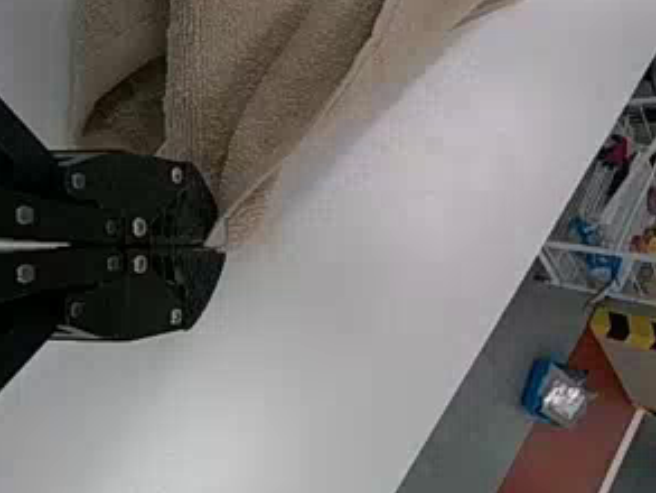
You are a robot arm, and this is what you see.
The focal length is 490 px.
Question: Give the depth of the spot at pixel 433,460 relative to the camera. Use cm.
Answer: Approximately 160.2 centimetres.

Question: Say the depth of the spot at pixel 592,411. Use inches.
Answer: 85.3 inches.

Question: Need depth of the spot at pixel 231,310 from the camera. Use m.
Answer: Somewhere near 0.292 metres.

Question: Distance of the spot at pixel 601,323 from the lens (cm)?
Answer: Somewhere near 201.9 centimetres.

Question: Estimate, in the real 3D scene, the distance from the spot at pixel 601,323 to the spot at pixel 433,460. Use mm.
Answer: The distance is about 1021 millimetres.

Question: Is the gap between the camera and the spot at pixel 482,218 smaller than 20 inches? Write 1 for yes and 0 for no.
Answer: 1

